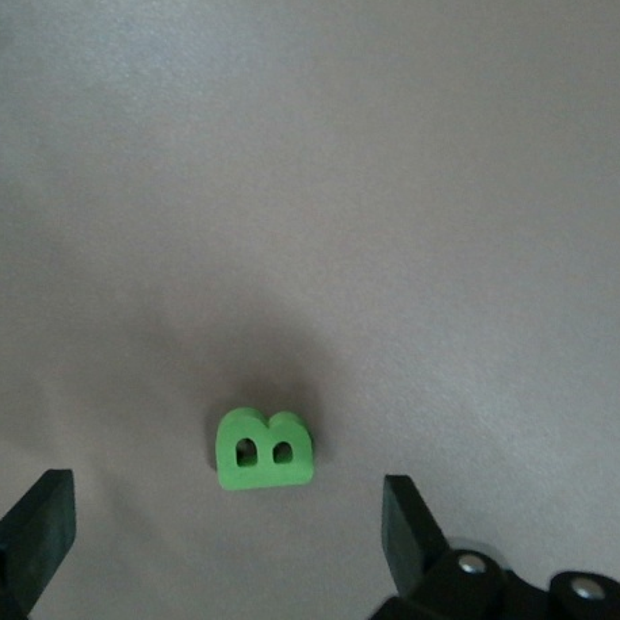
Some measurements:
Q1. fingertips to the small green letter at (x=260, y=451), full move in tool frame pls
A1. Right by 1.0 cm, up by 1.3 cm, forward by 0.7 cm.

